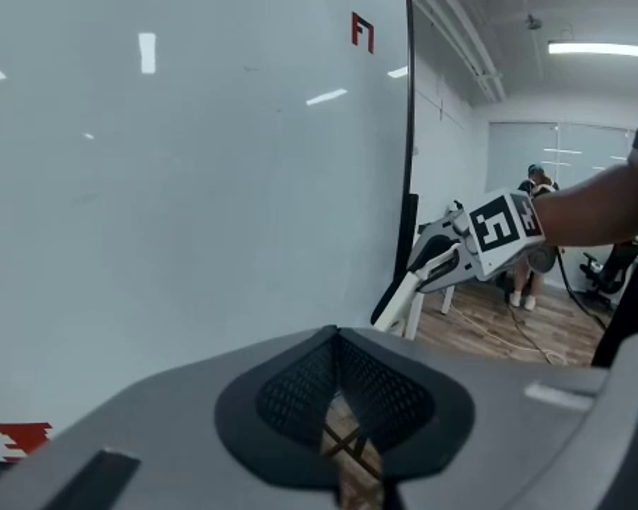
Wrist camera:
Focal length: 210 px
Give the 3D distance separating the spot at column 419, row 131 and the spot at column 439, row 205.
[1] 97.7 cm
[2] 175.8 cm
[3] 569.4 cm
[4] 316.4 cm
1
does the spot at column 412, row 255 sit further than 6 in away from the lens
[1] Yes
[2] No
1
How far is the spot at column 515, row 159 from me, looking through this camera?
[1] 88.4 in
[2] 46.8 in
1
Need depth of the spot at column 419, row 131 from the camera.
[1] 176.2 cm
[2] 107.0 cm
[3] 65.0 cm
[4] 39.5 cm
1
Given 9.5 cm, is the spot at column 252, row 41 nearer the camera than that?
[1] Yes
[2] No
2
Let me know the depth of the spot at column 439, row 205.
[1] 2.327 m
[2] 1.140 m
1
